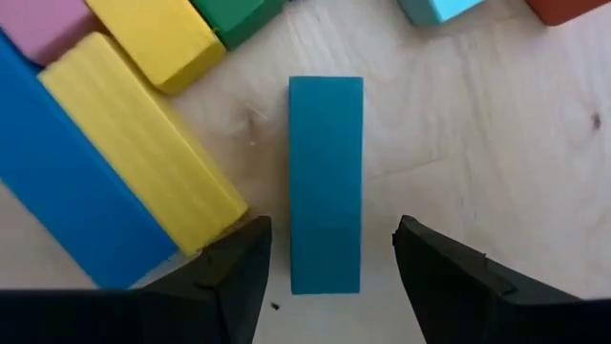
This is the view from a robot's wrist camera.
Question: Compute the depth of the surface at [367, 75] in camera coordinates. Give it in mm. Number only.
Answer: 113

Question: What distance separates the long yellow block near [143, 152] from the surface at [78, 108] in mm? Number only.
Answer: 24

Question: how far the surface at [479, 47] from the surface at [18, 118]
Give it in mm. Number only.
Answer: 158

